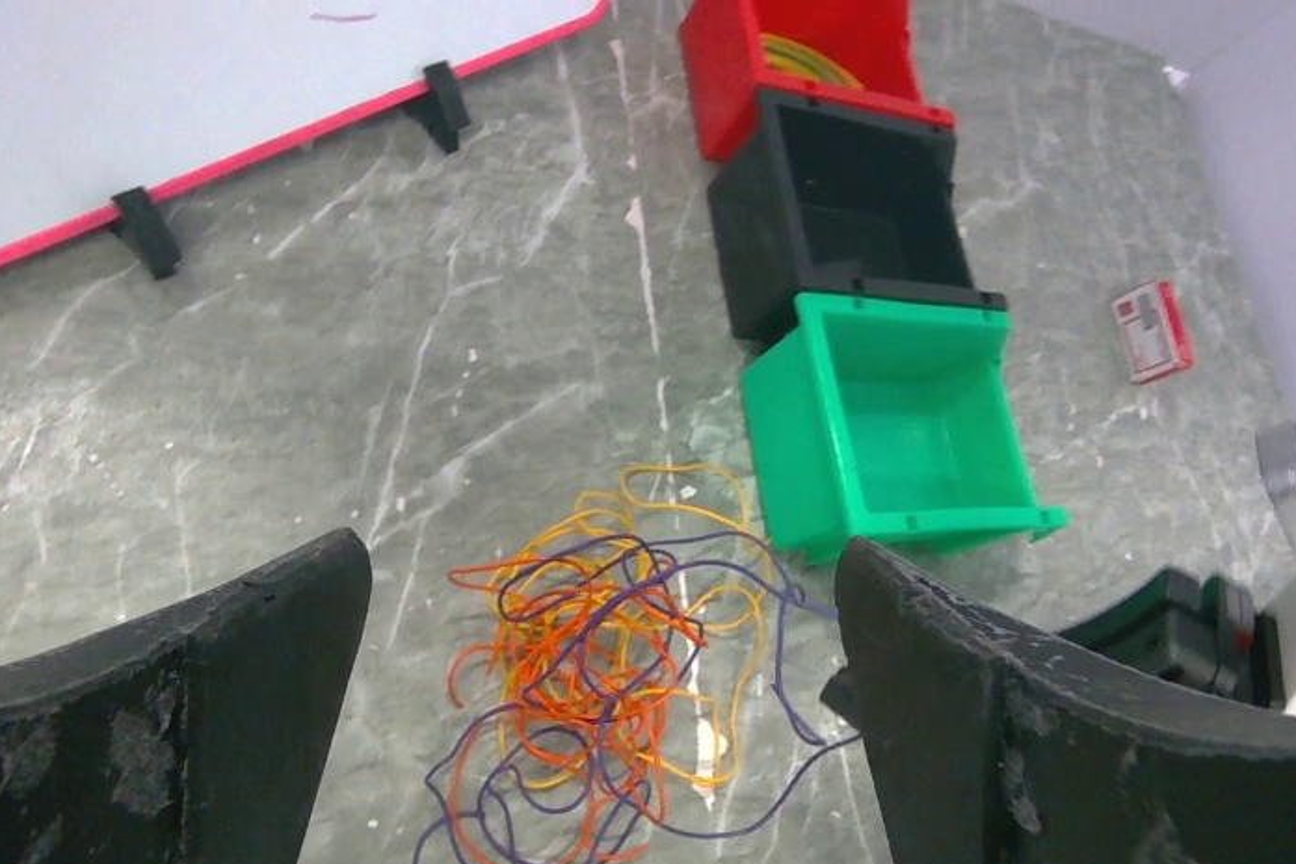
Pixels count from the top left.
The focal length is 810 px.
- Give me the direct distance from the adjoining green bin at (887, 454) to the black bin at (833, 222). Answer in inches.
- 6.2 inches
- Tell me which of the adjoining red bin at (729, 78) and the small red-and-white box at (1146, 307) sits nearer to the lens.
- the adjoining red bin
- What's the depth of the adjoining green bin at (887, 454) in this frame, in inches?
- 18.8 inches
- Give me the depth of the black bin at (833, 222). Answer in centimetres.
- 52.1 centimetres
